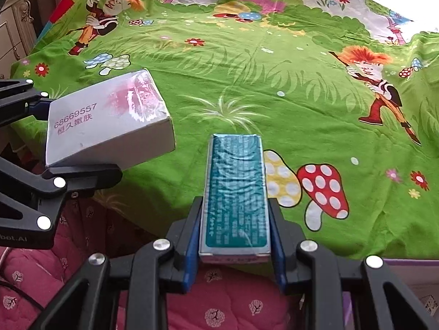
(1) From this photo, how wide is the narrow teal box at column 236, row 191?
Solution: Approximately 0.030 meters
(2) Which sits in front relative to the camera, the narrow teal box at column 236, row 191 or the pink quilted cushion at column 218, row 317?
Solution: The narrow teal box
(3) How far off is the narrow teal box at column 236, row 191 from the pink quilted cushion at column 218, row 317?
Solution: Approximately 0.144 meters
